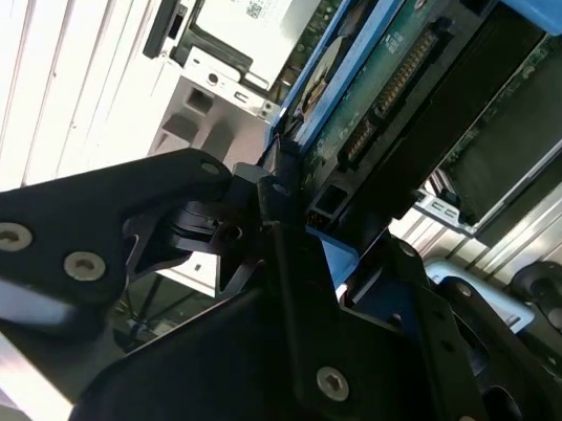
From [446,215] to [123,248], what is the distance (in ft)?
1.164

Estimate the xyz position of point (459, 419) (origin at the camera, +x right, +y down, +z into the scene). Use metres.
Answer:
(0.032, 0.037, 0.073)

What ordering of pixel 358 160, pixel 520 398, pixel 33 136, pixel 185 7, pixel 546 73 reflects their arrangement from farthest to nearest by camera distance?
pixel 33 136, pixel 546 73, pixel 185 7, pixel 358 160, pixel 520 398

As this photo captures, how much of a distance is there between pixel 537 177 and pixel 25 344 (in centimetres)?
39.9

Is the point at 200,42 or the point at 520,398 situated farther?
the point at 200,42

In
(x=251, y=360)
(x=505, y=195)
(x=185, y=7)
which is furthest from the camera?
(x=505, y=195)

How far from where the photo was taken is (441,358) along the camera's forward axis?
85 mm

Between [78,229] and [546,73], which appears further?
[546,73]

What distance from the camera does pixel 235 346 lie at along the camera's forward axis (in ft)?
0.243

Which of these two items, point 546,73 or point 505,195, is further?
point 546,73

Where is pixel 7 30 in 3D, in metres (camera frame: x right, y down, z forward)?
(-0.323, -0.213, 0.493)

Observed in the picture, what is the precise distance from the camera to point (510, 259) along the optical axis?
0.625 metres

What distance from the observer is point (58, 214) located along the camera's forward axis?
79mm

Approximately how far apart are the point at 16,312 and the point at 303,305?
4.8 centimetres

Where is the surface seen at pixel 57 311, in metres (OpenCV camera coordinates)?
(-0.035, 0.016, 0.067)

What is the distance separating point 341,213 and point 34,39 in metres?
0.525

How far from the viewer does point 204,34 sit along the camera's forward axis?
0.327 m

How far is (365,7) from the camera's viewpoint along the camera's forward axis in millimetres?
157

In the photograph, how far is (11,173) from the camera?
0.603m

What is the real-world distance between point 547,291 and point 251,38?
581 millimetres

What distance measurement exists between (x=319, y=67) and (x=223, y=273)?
0.374 feet

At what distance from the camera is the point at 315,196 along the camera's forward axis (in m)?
0.125

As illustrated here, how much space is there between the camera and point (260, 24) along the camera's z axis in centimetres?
32.0
